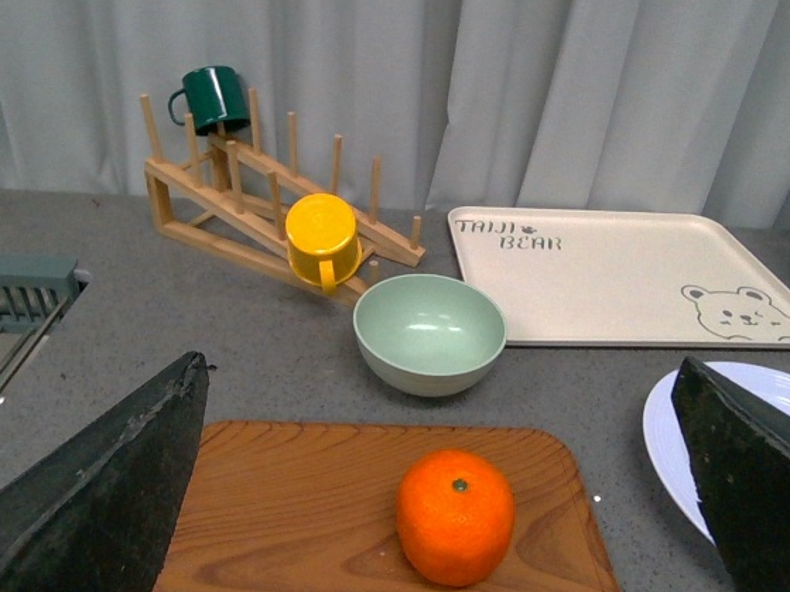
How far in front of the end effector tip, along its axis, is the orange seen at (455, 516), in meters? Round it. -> 0.13 meters.
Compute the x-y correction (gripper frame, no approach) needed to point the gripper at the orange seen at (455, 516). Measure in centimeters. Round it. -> 3 centimeters right, 21 centimeters down.
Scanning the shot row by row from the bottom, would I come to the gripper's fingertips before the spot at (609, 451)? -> No.
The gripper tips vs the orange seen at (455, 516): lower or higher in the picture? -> Higher.
